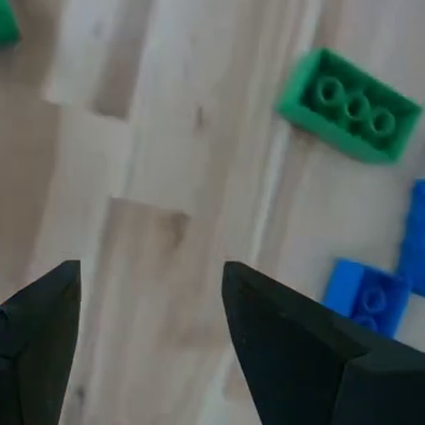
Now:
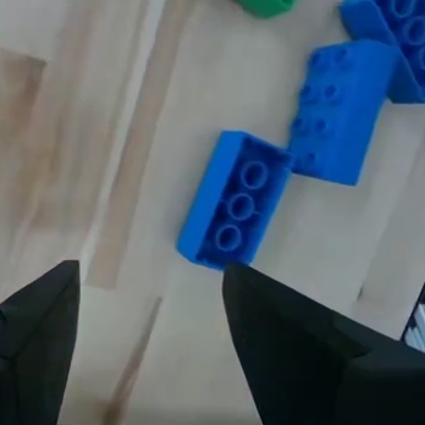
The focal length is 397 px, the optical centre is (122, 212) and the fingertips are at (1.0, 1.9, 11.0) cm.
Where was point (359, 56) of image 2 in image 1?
out of view
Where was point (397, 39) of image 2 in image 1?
out of view
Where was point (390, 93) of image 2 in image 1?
out of view
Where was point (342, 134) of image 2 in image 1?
out of view
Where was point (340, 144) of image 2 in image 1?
out of view
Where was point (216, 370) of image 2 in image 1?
out of view
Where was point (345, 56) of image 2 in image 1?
out of view
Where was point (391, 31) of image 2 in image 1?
out of view
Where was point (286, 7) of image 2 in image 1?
[394, 161]
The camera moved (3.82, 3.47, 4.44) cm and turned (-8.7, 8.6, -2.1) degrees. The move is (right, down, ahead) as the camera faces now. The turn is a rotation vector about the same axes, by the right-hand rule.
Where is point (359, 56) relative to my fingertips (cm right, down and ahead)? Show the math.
Same point in image 1: out of view, so can't triangulate
Depth by eye ≈ 17.5 cm
Right of the camera ≈ 10.6 cm
Down from the camera ≈ -7.0 cm
Offset = (right, down, depth) − fingertips = (10.6, -7.0, 17.5) − (1.0, 1.9, 11.0) = (9.6, -8.9, 6.5) cm
Between the fingers? no
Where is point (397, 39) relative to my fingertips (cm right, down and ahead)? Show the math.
Same point in image 1: out of view, so can't triangulate
Depth by eye ≈ 19.1 cm
Right of the camera ≈ 13.4 cm
Down from the camera ≈ -8.5 cm
Offset = (right, down, depth) − fingertips = (13.4, -8.5, 19.1) − (1.0, 1.9, 11.0) = (12.4, -10.4, 8.1) cm
Between the fingers? no
